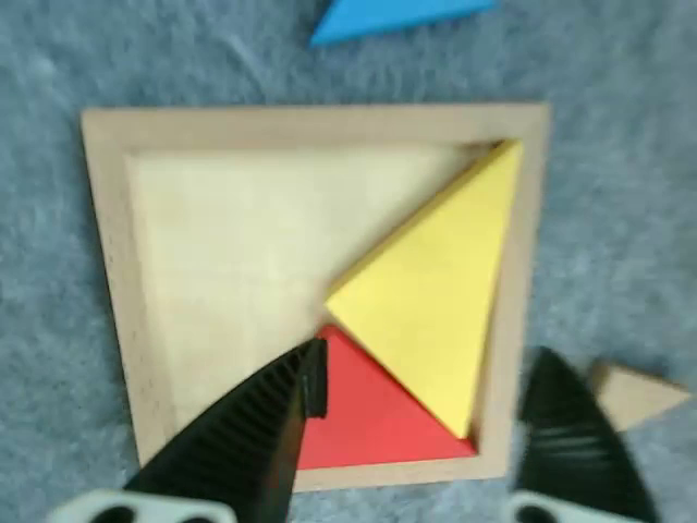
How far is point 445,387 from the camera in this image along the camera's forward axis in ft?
0.510

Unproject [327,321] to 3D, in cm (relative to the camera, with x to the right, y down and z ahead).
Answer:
(-1.0, 1.9, 15.2)

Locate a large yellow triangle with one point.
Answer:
(436, 300)

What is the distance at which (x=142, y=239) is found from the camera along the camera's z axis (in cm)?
13.6

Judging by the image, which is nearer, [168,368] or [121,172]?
[121,172]

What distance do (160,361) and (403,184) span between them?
0.292 ft

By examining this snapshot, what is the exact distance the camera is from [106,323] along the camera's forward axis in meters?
0.149

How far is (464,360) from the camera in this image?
153 mm

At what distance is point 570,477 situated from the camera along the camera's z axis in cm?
8.1

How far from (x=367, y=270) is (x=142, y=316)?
66 millimetres

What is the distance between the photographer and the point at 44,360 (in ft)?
0.496

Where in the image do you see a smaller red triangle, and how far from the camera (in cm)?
(370,418), 15.7 cm

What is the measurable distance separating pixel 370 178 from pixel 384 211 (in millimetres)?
11

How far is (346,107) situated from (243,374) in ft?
0.287

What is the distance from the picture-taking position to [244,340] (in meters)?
0.152

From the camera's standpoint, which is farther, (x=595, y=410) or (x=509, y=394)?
(x=509, y=394)

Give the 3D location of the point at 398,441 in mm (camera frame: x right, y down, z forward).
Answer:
(12, 59, 161)

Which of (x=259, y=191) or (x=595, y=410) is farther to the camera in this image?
(x=259, y=191)

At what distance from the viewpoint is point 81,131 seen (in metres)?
0.132

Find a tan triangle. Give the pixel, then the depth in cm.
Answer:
[637, 393], 16.3 cm
